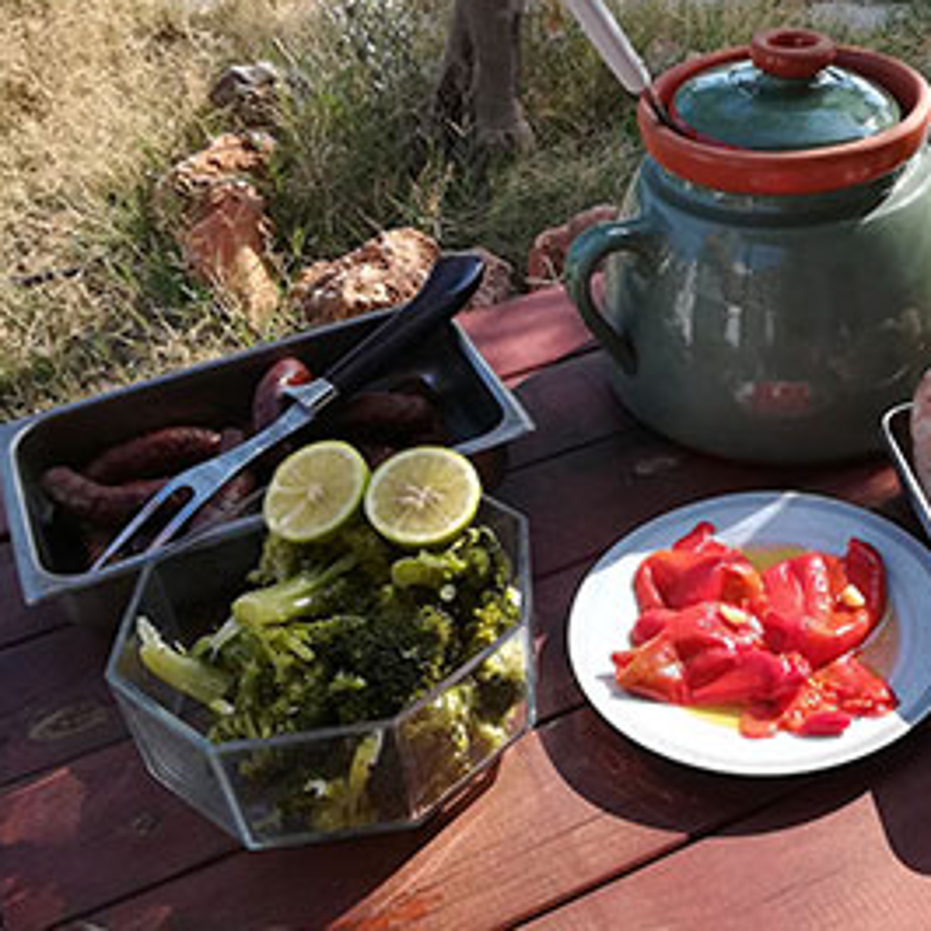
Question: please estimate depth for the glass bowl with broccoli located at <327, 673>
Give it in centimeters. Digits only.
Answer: 97.6

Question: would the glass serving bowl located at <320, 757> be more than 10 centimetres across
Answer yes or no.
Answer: yes

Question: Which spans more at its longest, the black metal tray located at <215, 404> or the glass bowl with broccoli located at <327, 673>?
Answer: black metal tray

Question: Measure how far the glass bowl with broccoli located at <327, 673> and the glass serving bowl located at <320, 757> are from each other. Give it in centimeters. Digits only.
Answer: 4.2

